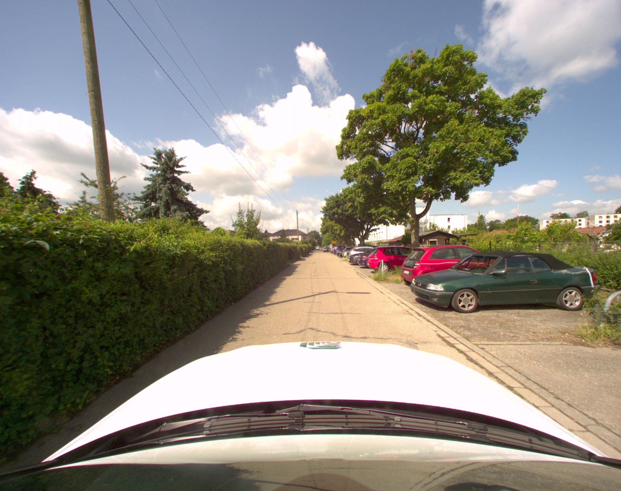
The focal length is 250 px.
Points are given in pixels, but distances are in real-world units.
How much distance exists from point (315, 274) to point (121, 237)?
11.0 meters

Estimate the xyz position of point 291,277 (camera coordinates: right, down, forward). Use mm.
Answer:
(-927, 1588, 12803)

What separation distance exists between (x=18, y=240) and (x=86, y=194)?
1452cm

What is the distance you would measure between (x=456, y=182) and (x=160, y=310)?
8519mm

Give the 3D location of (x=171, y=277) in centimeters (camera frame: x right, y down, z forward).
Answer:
(-214, 48, 394)

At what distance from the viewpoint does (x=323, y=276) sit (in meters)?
12.8

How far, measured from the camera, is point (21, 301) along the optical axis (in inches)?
85.5

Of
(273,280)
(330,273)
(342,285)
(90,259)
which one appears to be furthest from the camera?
(330,273)

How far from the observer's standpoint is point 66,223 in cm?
271

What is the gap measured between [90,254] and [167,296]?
1.63m

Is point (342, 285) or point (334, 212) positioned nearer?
point (342, 285)

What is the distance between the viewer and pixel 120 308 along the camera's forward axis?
317 centimetres

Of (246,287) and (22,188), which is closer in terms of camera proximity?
(246,287)

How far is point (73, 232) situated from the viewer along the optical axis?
8.72 feet

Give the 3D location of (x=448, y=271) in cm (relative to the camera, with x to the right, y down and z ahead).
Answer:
(357, 68, 640)

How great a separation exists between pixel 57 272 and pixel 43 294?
21 cm

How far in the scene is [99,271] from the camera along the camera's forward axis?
295cm

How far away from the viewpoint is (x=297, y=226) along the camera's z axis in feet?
137

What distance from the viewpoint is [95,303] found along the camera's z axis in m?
2.92

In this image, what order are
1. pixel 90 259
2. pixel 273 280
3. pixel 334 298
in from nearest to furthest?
pixel 90 259
pixel 334 298
pixel 273 280

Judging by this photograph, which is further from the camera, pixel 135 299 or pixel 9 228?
pixel 135 299

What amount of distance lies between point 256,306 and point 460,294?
4981 millimetres

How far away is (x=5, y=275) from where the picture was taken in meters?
2.09
